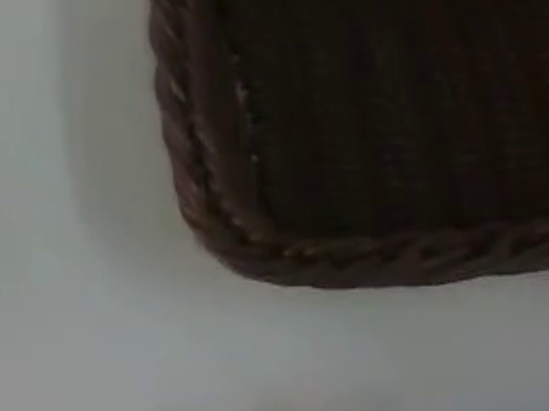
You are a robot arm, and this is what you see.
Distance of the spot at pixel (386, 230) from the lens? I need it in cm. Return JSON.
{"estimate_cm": 41.9}
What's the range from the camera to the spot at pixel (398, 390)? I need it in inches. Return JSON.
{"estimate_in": 16.2}
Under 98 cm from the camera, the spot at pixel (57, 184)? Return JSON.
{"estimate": true}
